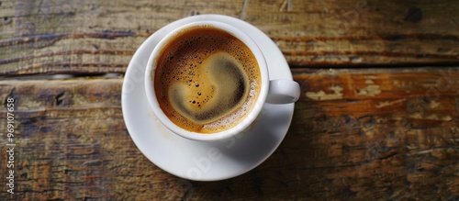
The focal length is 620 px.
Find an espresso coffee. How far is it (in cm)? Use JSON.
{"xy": [206, 80], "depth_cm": 48.0}
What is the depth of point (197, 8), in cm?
55.1
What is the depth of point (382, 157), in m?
0.544
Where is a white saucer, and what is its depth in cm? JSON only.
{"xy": [204, 152], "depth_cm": 48.9}
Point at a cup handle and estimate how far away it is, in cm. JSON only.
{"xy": [283, 92], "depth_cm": 45.0}
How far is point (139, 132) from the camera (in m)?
0.488
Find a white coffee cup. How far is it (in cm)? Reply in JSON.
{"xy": [264, 93], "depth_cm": 45.2}
